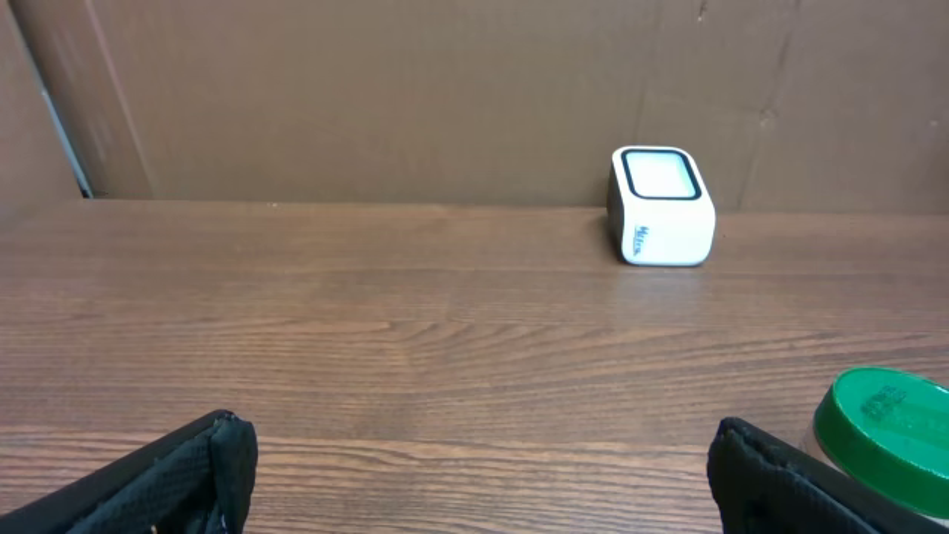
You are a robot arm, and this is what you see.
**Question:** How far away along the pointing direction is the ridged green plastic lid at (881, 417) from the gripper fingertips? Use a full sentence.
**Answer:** The ridged green plastic lid at (881, 417) lies ahead of the gripper tips, along the gripper axis, by 0.092 m.

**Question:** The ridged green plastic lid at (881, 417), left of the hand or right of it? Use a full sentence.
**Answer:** To line up with the ridged green plastic lid at (881, 417), the gripper must shift right.

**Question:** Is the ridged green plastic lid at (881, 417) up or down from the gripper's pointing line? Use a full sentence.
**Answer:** In the gripper's own frame, pointing straight at the ridged green plastic lid at (881, 417) requires the gripper to move down.

